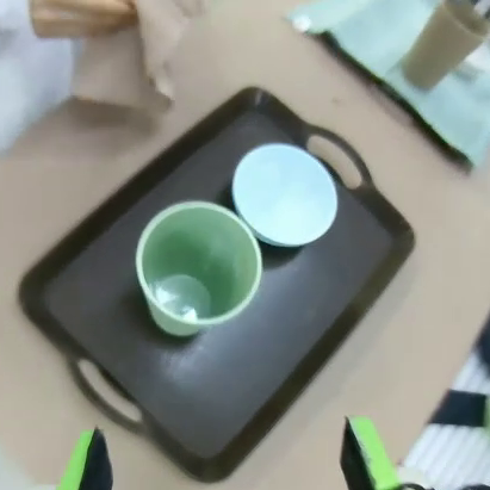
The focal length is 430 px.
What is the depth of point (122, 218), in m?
0.463
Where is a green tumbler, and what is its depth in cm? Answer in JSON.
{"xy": [198, 255], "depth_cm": 39.5}
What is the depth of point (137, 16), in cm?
34.7
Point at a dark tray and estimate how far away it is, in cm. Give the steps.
Pixel: (209, 392)
Endpoints: (128, 181), (317, 370)
Apparent span = sqrt((317 - 128)**2 + (370 - 181)**2) = 267 px
True span ~ 28.2 cm
Depth = focal length * true span / apparent span = 430 * 28.2 / 267 = 45.4 cm
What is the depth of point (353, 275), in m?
0.483
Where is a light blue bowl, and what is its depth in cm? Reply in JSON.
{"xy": [283, 190], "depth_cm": 43.5}
